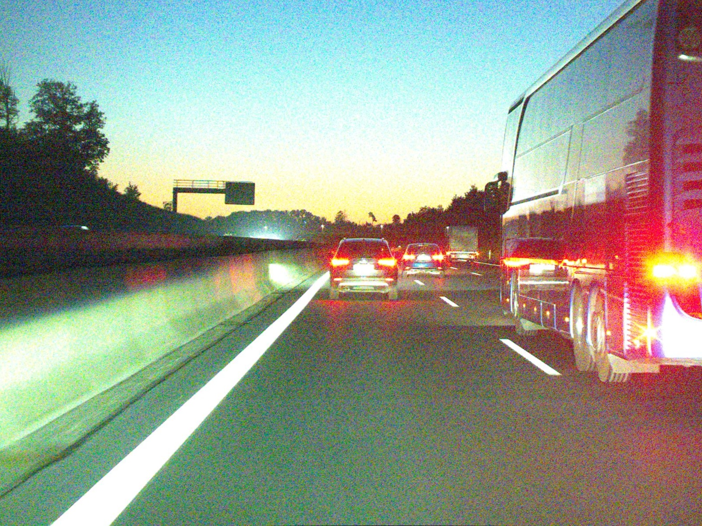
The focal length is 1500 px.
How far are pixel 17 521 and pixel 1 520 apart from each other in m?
0.12

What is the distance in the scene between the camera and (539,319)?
2276cm

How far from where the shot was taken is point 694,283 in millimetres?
11927

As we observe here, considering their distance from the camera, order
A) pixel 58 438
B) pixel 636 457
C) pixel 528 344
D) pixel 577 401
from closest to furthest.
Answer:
pixel 636 457 → pixel 58 438 → pixel 577 401 → pixel 528 344

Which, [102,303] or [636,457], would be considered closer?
[636,457]

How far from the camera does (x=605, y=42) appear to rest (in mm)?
17039

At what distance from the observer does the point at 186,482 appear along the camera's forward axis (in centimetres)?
913

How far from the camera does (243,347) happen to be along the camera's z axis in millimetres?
20463

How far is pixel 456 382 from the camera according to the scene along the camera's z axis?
15955mm

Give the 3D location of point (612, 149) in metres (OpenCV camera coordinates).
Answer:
(2.82, -1.22, 16.22)

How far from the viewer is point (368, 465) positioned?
10.0m

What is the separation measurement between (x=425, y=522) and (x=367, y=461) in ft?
7.67

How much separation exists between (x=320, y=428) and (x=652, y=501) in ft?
13.5

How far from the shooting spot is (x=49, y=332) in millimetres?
12970

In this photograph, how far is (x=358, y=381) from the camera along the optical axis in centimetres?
1601

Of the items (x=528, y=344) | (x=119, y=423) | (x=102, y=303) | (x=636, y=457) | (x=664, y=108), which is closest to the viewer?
(x=636, y=457)

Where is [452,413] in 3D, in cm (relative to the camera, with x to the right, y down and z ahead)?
(88, 129, 1297)

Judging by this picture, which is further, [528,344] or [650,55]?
[528,344]

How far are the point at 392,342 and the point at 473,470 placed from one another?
464 inches

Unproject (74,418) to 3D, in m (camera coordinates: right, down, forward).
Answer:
(-2.32, 1.30, 12.64)

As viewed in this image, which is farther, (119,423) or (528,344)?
(528,344)

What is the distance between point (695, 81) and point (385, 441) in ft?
12.4

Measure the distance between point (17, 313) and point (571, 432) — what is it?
4.44 meters
